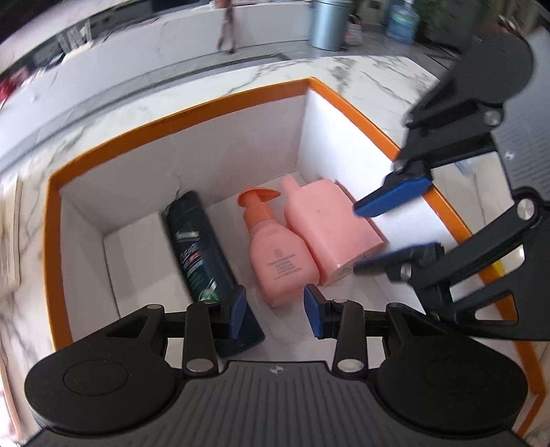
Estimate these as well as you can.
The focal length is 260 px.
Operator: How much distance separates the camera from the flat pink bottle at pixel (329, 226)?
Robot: It's roughly 18.1 cm from the lens.
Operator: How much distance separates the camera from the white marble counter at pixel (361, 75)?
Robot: It's roughly 41.2 cm from the lens.
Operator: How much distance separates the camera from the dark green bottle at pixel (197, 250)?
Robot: It's roughly 18.3 cm from the lens.
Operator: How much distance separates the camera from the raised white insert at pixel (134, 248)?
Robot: It's roughly 18.4 cm from the lens.
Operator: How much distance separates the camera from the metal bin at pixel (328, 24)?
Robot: It's roughly 120.3 cm from the lens.
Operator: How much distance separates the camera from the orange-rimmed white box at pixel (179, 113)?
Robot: It's roughly 14.6 cm from the lens.
